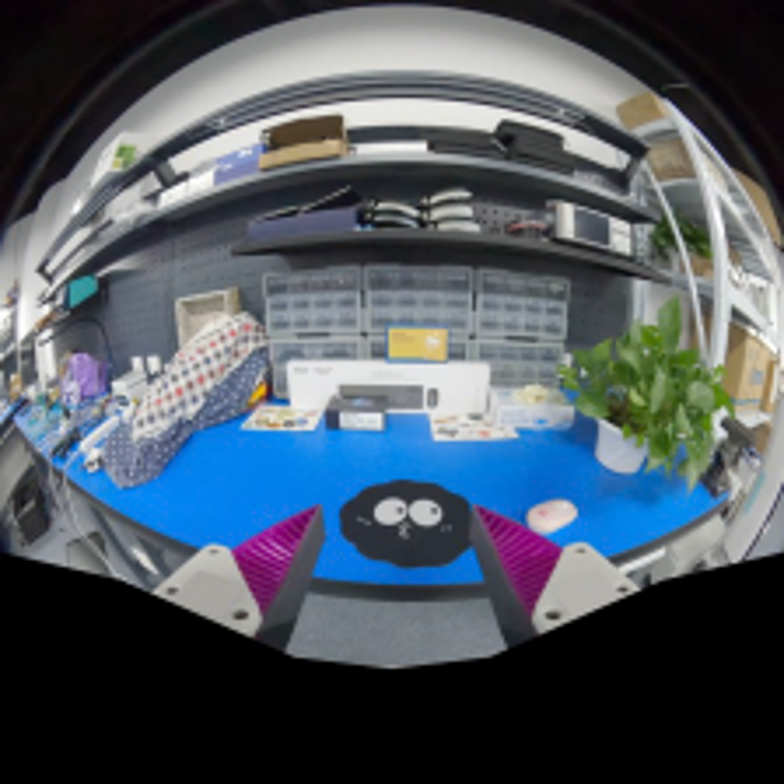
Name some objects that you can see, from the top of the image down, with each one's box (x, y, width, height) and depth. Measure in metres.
1. clear plastic container: [364, 266, 108, 70], 0.773 m
2. clear plastic container: [262, 266, 98, 70], 0.801 m
3. clear plastic container: [476, 270, 94, 70], 0.760 m
4. patterned fabric cloth: [133, 312, 133, 129], 0.767 m
5. yellow box: [388, 326, 60, 38], 0.749 m
6. clear plastic container: [270, 336, 94, 63], 0.849 m
7. clear plastic container: [469, 340, 95, 48], 0.826 m
8. small black box: [326, 396, 62, 34], 0.726 m
9. sticker sheet: [430, 413, 88, 28], 0.756 m
10. pink computer mouse: [528, 500, 50, 32], 0.399 m

